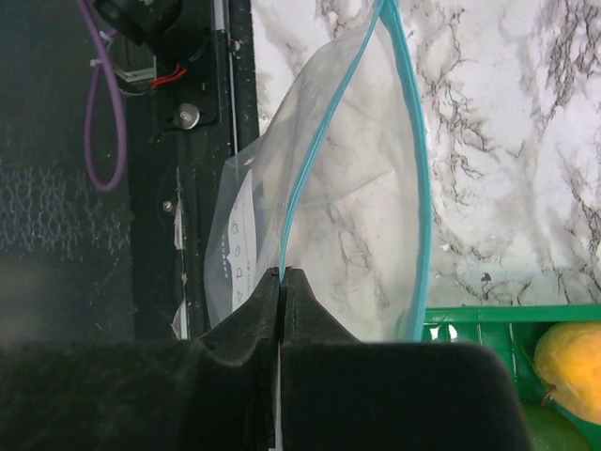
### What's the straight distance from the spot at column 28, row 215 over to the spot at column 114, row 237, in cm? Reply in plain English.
The straight-line distance between the spot at column 28, row 215 and the spot at column 114, row 237 is 12.3 cm.

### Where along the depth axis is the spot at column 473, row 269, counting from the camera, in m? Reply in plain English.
The spot at column 473, row 269 lies at roughly 0.345 m from the camera.

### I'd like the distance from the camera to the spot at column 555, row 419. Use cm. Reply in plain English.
The spot at column 555, row 419 sits 27.7 cm from the camera.

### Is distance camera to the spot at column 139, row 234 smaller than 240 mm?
No

